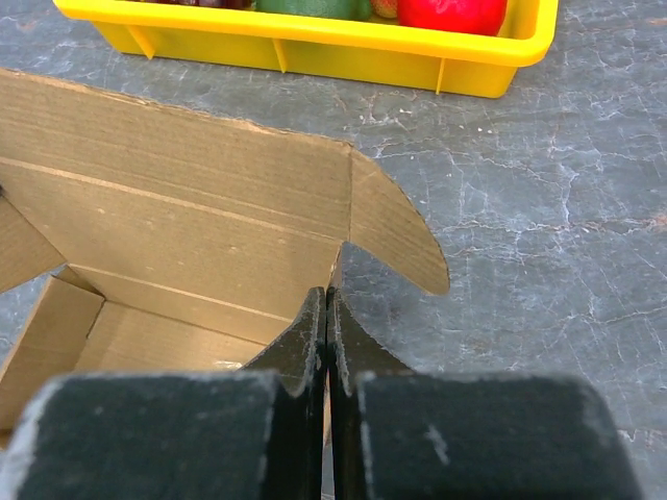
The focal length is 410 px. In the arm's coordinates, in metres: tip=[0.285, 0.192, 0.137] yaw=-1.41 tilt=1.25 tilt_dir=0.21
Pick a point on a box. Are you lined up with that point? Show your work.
Box: pixel (380, 52)
Going straight down, the gripper lands at: (354, 346)
Error right in the picture ≈ 0.029 m
Error up in the picture ≈ 0.197 m
Picture right, in the arm's axes = (cos(yaw), sin(yaw)) = (cos(-1.41), sin(-1.41)) = (0.160, -0.987)
Picture up, in the arm's axes = (-sin(yaw), cos(yaw)) = (0.987, 0.160)
Move = error right × picture right + error up × picture up = 0.029 × (0.160, -0.987) + 0.197 × (0.987, 0.160) = (0.199, 0.003) m
Target = tip + move = (0.285, 0.192) + (0.199, 0.003) = (0.484, 0.195) m
Distance to move = √(0.199² + 0.003²) = 0.199 m
Lined up (within 0.02 m)? 0.199 ≥ 0.02, so no
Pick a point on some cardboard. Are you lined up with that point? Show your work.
Cardboard: pixel (195, 224)
Going straight down, the gripper lands at: (354, 346)
Error right in the picture ≈ -0.055 m
Error up in the picture ≈ 0.035 m
Picture right, in the arm's axes = (cos(yaw), sin(yaw)) = (cos(-1.41), sin(-1.41)) = (0.160, -0.987)
Picture up, in the arm's axes = (-sin(yaw), cos(yaw)) = (0.987, 0.160)
Move = error right × picture right + error up × picture up = -0.055 × (0.160, -0.987) + 0.035 × (0.987, 0.160) = (0.026, 0.060) m
Target = tip + move = (0.285, 0.192) + (0.026, 0.060) = (0.311, 0.252) m
Distance to move = √(0.026² + 0.060²) = 0.065 m
Lined up (within 0.02 m)? 0.065 ≥ 0.02, so no
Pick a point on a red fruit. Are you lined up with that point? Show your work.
Red fruit: pixel (462, 16)
Going straight down, the gripper lands at: (354, 346)
Error right in the picture ≈ 0.084 m
Error up in the picture ≈ 0.204 m
Picture right, in the arm's axes = (cos(yaw), sin(yaw)) = (cos(-1.41), sin(-1.41)) = (0.160, -0.987)
Picture up, in the arm's axes = (-sin(yaw), cos(yaw)) = (0.987, 0.160)
Move = error right × picture right + error up × picture up = 0.084 × (0.160, -0.987) + 0.204 × (0.987, 0.160) = (0.215, -0.050) m
Target = tip + move = (0.285, 0.192) + (0.215, -0.050) = (0.500, 0.142) m
Distance to move = √(0.215² + (-0.050)²) = 0.221 m
Lined up (within 0.02 m)? 0.221 ≥ 0.02, so no
